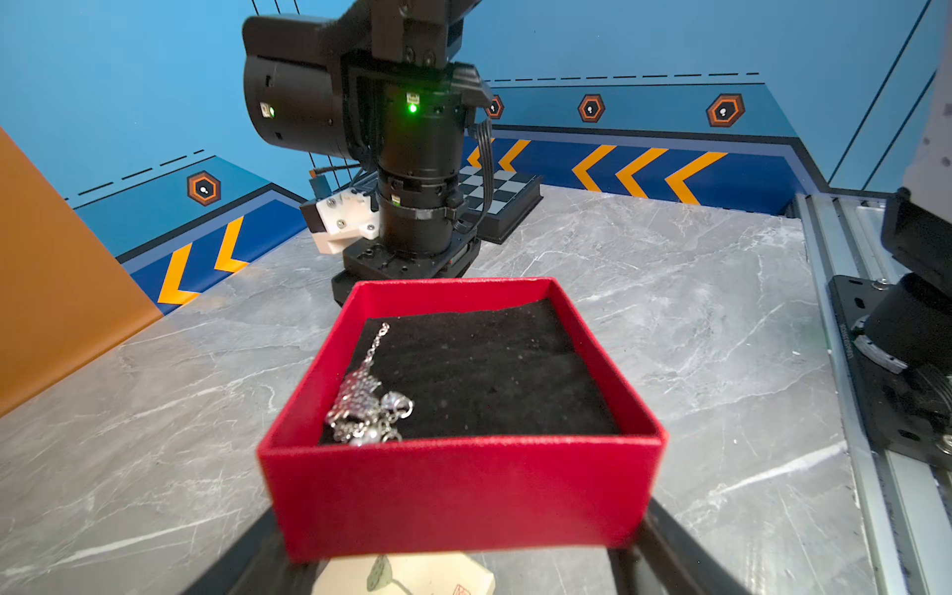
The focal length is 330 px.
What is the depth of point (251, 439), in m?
0.304
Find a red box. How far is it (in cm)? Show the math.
Pixel: (494, 492)
Edge pixels: (273, 424), (646, 407)
Span in pixels = sqrt((646 - 273)**2 + (424 - 407)**2) = 373 px
True span ~ 8.0 cm
Distance = focal length * true span / span in pixels = 330 * 8.0 / 373 = 7.1 cm
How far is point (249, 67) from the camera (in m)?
0.186
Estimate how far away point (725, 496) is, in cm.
23.2
